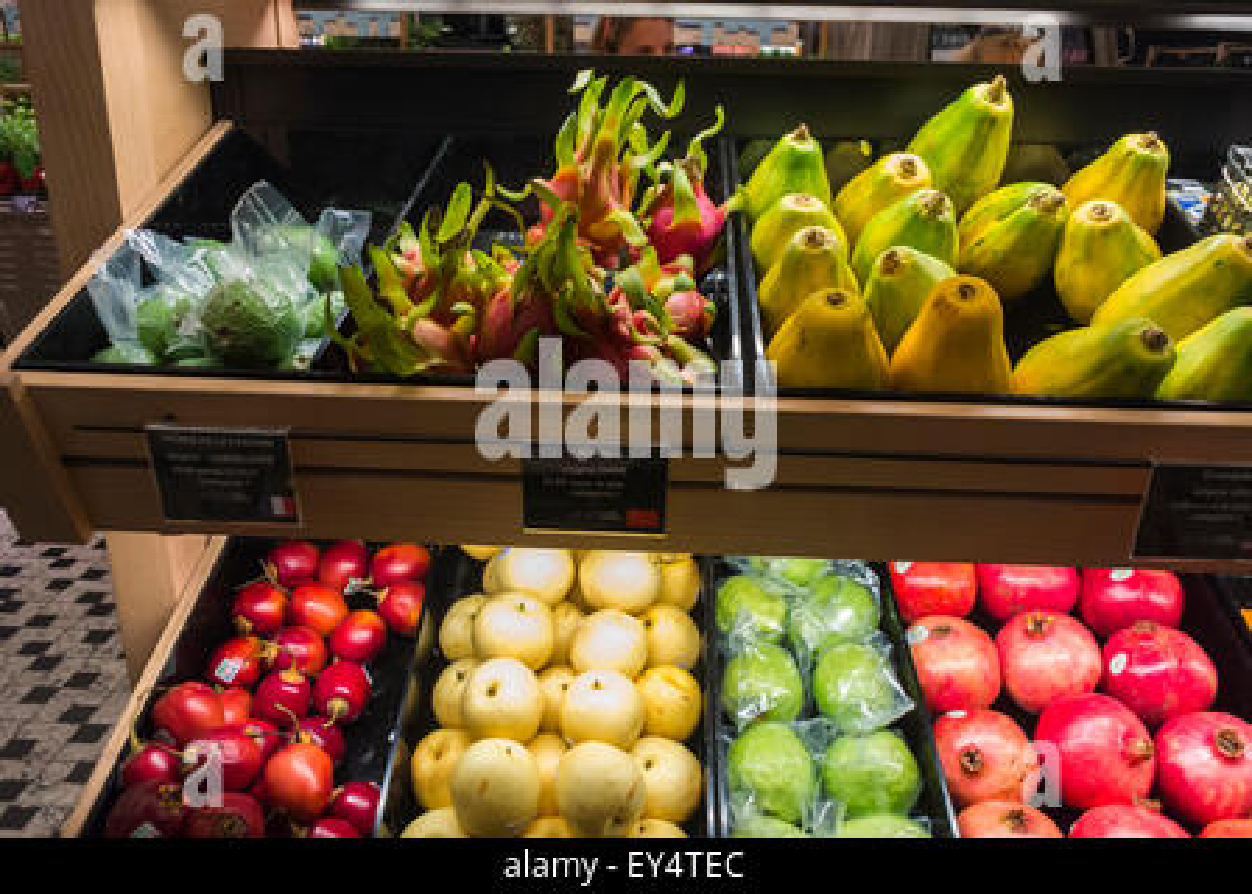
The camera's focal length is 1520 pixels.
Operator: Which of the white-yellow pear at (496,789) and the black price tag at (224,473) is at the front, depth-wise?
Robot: the black price tag
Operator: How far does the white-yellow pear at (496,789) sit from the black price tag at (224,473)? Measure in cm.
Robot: 37.5 cm
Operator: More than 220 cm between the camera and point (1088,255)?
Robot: no
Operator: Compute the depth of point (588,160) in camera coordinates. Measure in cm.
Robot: 124.6 cm
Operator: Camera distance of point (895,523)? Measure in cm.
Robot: 114.2 cm
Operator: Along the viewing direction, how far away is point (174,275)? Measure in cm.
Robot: 125.1 cm
